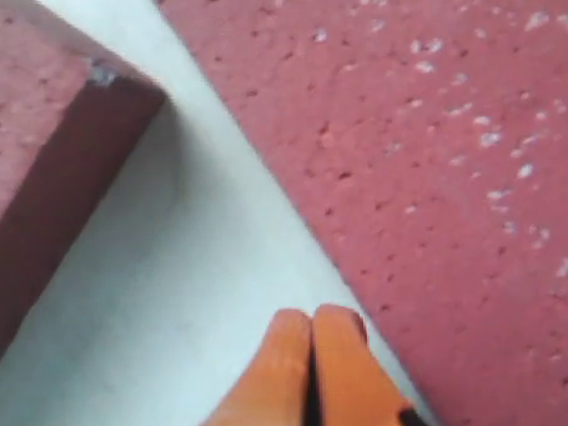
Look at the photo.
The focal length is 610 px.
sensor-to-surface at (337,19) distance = 16 cm
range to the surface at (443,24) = 15 cm
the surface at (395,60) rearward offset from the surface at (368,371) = 6 cm
